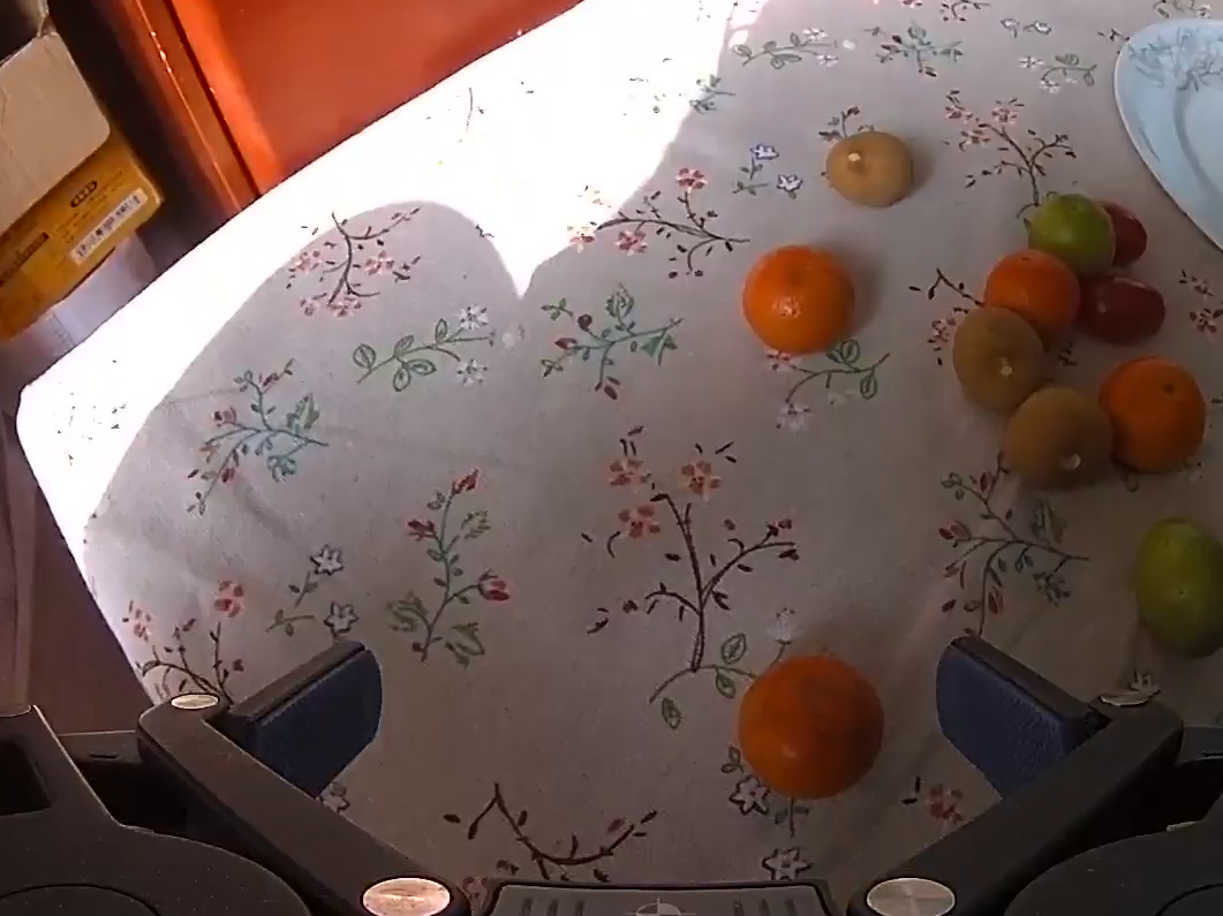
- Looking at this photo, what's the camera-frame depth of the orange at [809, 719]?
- Approx. 17 centimetres
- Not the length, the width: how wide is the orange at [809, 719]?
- Approx. 3 centimetres
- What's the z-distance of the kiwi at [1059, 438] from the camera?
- Approx. 20 centimetres
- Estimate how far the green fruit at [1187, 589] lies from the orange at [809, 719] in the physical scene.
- Approx. 10 centimetres
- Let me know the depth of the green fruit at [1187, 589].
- Approx. 18 centimetres
